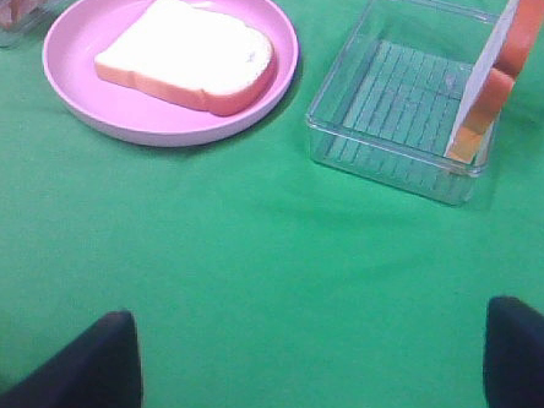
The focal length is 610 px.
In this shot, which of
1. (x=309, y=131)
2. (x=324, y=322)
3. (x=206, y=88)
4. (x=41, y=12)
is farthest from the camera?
(x=41, y=12)

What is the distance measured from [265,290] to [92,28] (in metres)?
0.30

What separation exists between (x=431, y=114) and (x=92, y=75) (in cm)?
28.5

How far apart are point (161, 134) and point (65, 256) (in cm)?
10.9

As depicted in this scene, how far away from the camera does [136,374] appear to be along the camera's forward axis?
0.12 m

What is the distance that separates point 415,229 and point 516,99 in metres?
0.18

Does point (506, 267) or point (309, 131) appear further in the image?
point (309, 131)

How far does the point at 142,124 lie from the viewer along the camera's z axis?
1.593ft

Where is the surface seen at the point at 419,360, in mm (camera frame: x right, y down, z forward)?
(89, 94, 368)

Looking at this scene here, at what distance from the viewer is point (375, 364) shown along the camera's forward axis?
367 millimetres

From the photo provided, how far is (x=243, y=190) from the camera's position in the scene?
0.45 metres

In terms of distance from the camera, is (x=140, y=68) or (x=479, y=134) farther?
(x=140, y=68)

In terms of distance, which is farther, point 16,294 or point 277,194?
point 277,194

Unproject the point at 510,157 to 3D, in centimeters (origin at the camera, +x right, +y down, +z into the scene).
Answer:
(18.9, -3.7, 47.7)

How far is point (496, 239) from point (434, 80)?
173mm

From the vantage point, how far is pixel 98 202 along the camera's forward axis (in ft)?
1.44

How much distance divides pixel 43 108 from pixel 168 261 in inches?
7.21

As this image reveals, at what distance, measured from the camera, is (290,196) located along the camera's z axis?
44.7 cm

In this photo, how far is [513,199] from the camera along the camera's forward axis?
450 mm

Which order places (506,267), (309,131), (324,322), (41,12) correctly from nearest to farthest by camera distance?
(324,322), (506,267), (309,131), (41,12)

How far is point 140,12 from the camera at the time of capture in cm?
56.6

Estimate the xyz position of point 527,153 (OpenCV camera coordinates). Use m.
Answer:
(0.204, -0.040, 0.480)

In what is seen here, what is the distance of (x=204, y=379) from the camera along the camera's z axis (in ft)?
1.18
